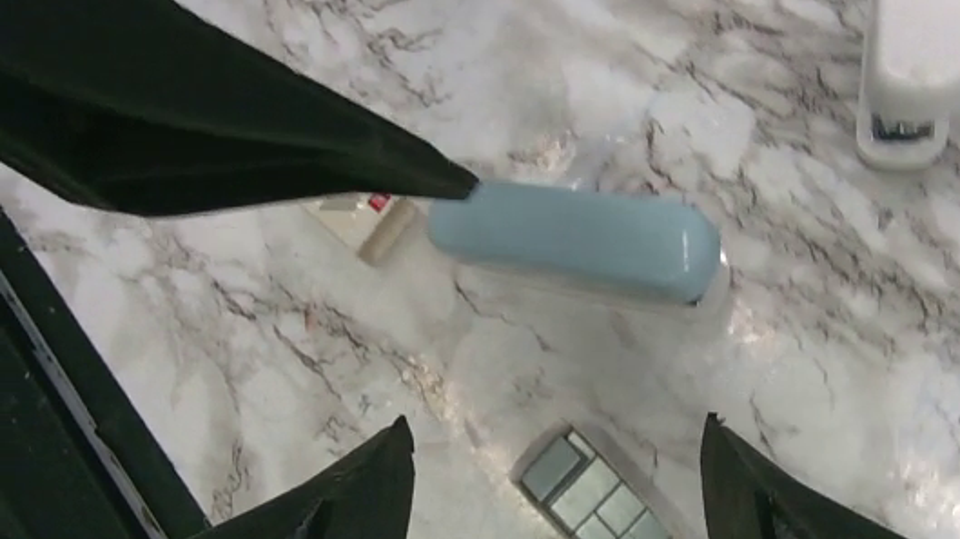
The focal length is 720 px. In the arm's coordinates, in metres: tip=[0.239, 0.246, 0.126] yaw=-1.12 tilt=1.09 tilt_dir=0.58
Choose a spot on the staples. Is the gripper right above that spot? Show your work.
Staples: at (596, 505)
Going straight down, the gripper lands at: (648, 462)
Error right in the image ≈ -0.018 m
Error up in the image ≈ -0.015 m
Image right, in the arm's axes = (cos(yaw), sin(yaw)) = (cos(-1.12), sin(-1.12)) = (0.436, -0.900)
Image up, in the arm's axes = (-sin(yaw), cos(yaw)) = (0.900, 0.436)
Move = error right · image right + error up · image up = -0.018 · (0.436, -0.900) + (-0.015) · (0.900, 0.436) = (-0.021, 0.010) m
Target = tip + move = (0.239, 0.246) + (-0.021, 0.010) = (0.218, 0.256) m
Length of the move = √((-0.021)² + 0.010²) = 0.023 m
Lined up (within 0.02 m)? 0.023 ≥ 0.02, so no
